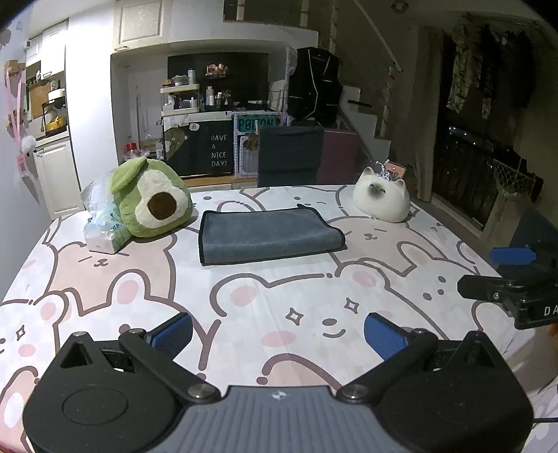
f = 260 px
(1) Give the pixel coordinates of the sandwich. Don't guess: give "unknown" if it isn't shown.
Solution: unknown
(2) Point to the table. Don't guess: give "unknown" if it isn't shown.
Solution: (279, 296)
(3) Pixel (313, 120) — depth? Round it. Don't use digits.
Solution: Two hundred three centimetres
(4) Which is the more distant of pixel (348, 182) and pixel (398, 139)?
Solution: Pixel (398, 139)
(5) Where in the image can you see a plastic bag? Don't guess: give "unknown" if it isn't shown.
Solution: (101, 230)
